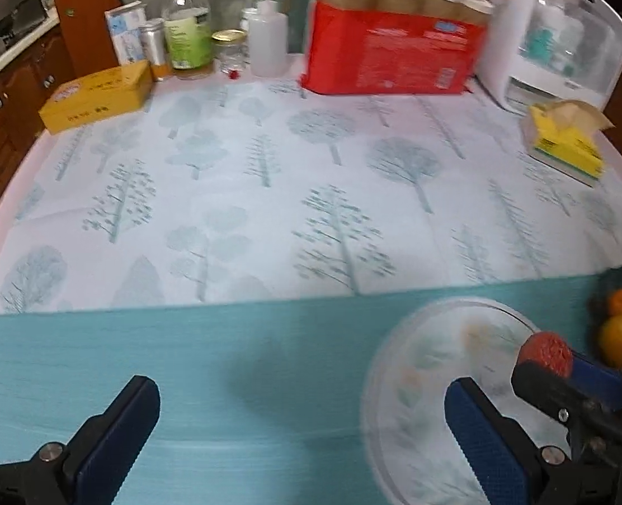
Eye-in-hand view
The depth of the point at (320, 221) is 324 mm.
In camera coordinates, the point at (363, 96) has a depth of 473 mm.
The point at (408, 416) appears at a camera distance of 224 mm.
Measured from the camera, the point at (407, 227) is 327 mm away.
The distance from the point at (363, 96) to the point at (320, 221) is 262 mm.
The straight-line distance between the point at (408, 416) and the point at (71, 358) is 277 mm.
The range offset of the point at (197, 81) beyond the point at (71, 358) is 264 mm.
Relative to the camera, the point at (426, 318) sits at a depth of 271 mm.
